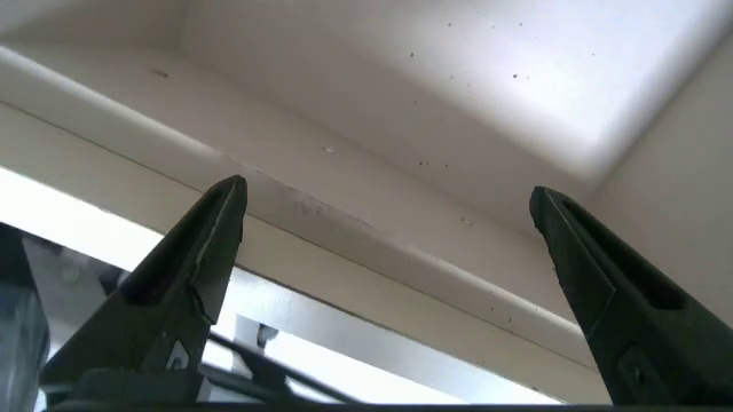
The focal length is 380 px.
1. Measure the straight-line distance from the surface at 427,348 to the surface at 466,177.
A: 0.100 metres B: 0.165 metres
B
2. Find which of the surface at 466,177 and the surface at 714,210 lies farther from the camera.
A: the surface at 714,210 B: the surface at 466,177
B
3. Quick sanity check: the surface at 427,348 more than 0.2 metres out from the camera?
A: Yes B: No
B
4. Estimate the distance that separates the surface at 605,26 and the surface at 472,77.
A: 0.088 metres B: 0.058 metres
A
5. Depth estimate for the surface at 493,71, please.
A: 0.356 metres B: 0.249 metres
B
